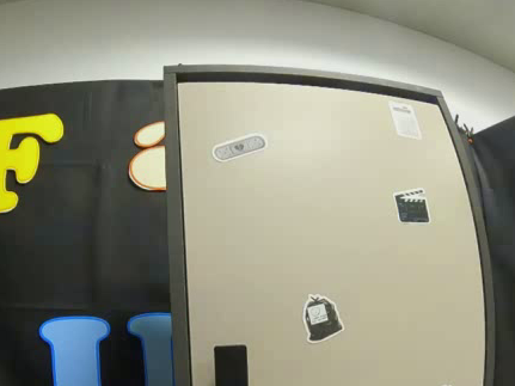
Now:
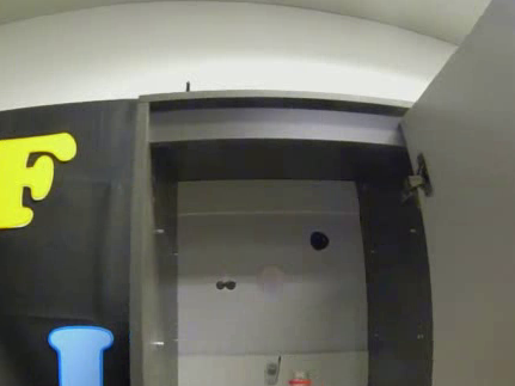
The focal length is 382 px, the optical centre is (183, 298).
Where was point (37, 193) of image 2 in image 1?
[22, 175]
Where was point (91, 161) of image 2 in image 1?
[80, 143]
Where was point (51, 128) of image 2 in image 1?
[37, 109]
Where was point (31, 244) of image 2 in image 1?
[16, 230]
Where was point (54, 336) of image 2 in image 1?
[45, 328]
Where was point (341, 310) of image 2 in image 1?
hidden
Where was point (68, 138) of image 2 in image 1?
[55, 118]
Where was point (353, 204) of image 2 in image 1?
hidden
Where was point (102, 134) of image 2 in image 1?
[91, 115]
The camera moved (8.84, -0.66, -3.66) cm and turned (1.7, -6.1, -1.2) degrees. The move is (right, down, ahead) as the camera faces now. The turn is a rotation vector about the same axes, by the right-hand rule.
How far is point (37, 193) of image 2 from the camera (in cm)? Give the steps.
Same point in image 1: (22, 175)
Lens distortion: too large to triangulate
Estimated depth ≈ 91.3 cm
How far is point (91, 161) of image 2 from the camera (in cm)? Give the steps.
Same point in image 1: (80, 143)
Lens distortion: too large to triangulate
Estimated depth ≈ 92.6 cm
